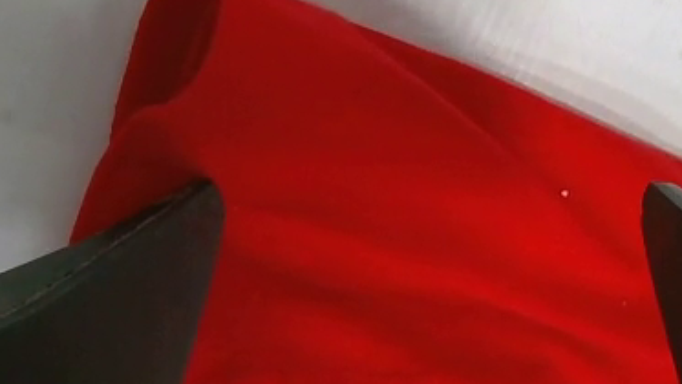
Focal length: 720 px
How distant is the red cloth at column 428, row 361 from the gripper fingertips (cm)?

The fingertips are 7 centimeters from the red cloth.

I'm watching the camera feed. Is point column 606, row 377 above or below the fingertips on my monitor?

In the photo, point column 606, row 377 is below the fingertips.

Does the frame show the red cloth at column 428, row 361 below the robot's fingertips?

Yes.

